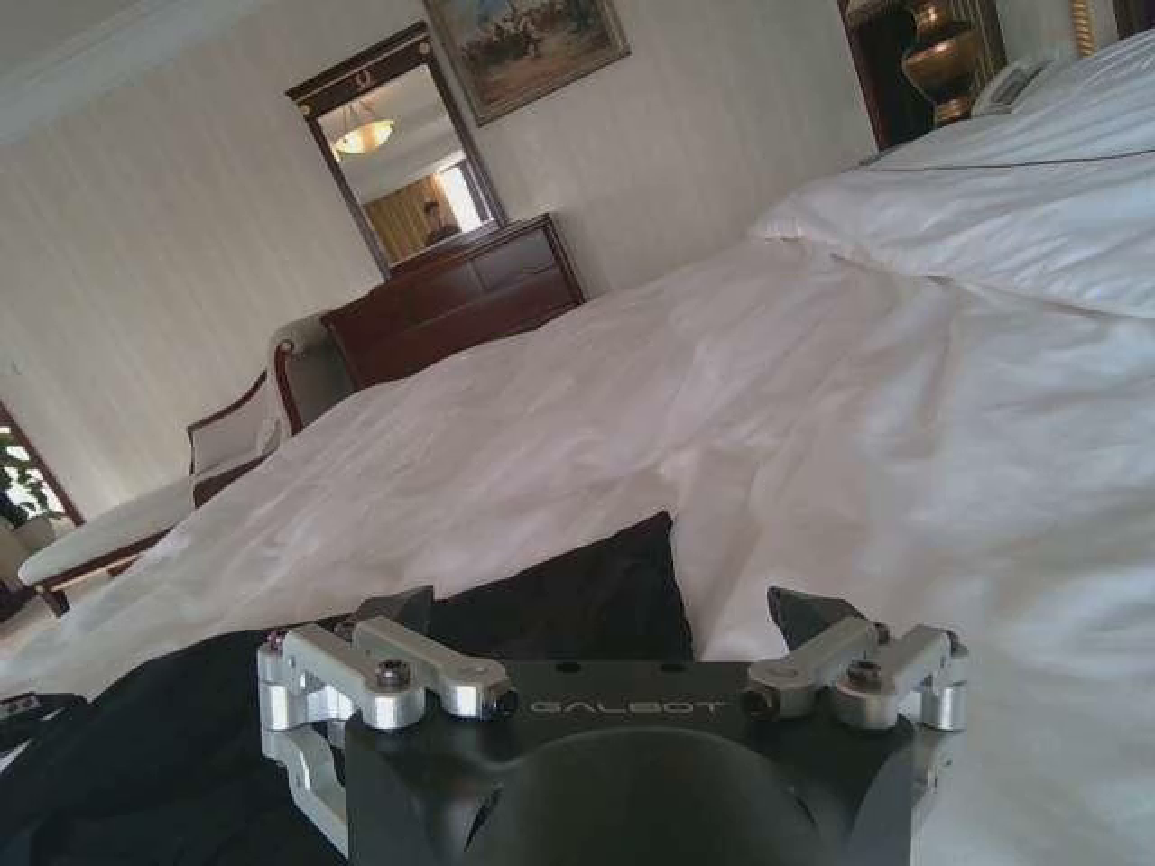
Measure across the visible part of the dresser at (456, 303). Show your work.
Actual span ≈ 114.5 cm
Edge pixels: (342, 353), (566, 257)
Apparent span = √((566 − 342)² + (353 − 257)²) = 244 px
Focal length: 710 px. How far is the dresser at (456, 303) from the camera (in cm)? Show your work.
Depth = focal length × actual span ÷ apparent span = 710 × 114.5 ÷ 244 = 333.2 cm
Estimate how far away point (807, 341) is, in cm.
69.9
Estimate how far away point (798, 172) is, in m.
3.443
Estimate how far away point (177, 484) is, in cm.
389.7
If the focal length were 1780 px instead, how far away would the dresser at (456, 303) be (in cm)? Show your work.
Depth = focal length × actual span ÷ apparent span = 1780 × 114.5 ÷ 244 = 835.3 cm
